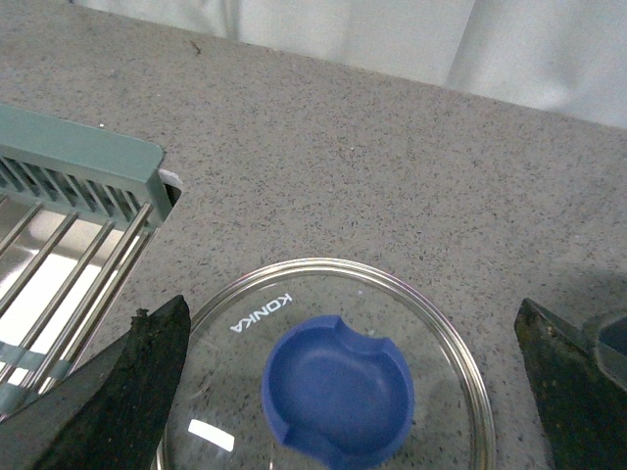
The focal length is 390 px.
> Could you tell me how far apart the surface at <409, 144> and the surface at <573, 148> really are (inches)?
6
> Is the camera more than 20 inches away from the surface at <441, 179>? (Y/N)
N
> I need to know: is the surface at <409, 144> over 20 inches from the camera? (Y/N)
N
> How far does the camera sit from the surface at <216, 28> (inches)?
15
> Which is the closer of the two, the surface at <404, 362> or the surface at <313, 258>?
surface at <404, 362>
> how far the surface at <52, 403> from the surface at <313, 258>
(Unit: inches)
7
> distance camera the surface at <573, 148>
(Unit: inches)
13
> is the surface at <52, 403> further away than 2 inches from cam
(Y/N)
Y
